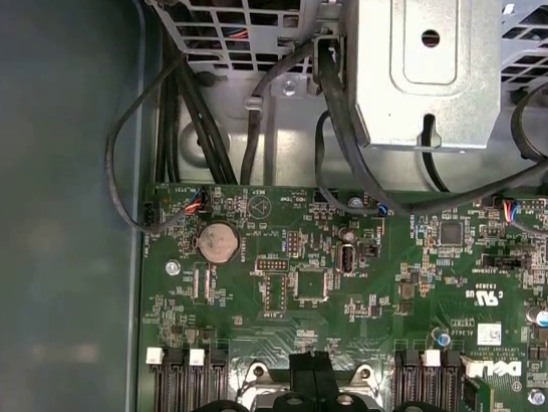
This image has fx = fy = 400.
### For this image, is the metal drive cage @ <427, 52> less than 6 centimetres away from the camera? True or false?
False.

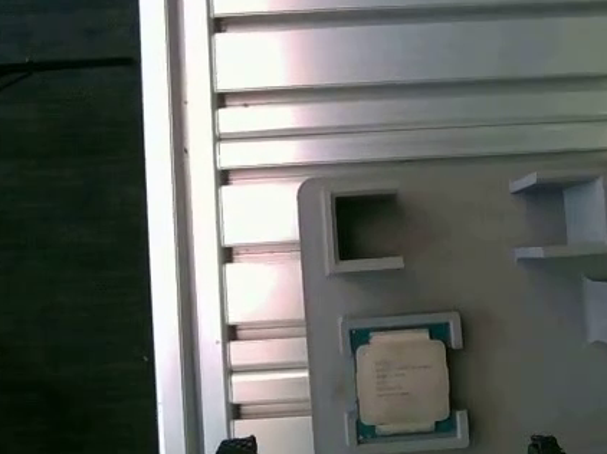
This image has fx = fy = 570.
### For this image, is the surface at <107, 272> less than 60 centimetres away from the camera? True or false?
False.

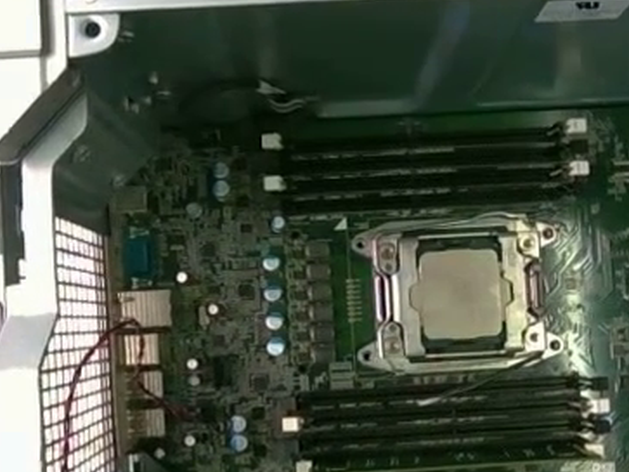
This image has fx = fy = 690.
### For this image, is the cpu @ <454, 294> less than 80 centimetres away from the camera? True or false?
True.

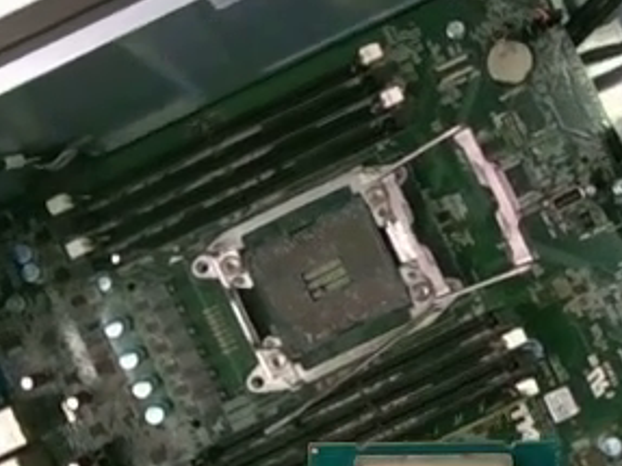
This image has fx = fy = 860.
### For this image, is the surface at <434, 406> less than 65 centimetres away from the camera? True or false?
True.

